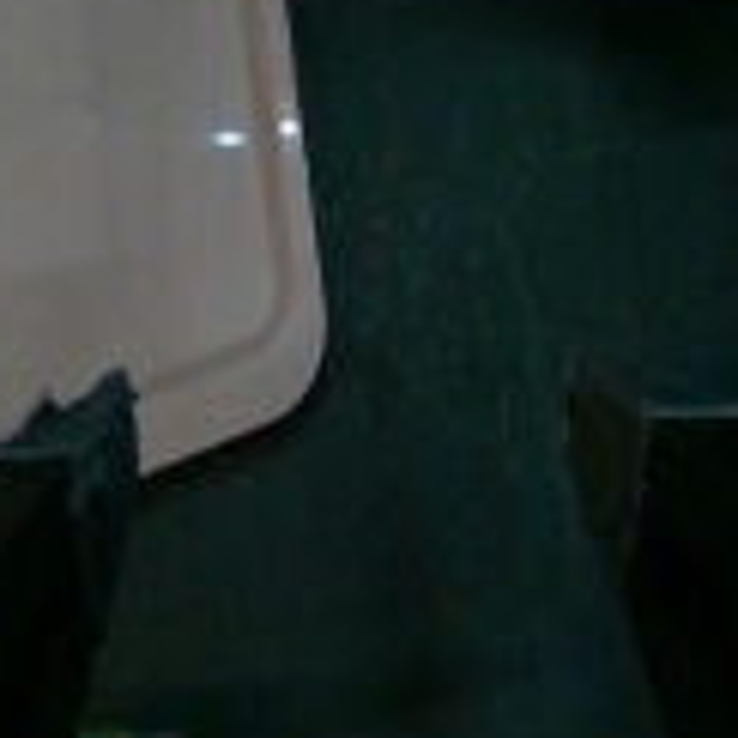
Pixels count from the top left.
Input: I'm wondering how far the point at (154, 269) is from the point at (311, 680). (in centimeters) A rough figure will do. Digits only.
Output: 9
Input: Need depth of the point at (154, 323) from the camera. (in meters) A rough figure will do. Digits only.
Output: 0.24
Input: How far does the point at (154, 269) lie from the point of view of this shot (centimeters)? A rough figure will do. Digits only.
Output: 24
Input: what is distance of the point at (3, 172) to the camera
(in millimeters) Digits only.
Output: 243
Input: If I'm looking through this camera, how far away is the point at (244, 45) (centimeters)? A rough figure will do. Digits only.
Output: 25
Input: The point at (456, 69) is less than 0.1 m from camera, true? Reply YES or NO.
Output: NO.
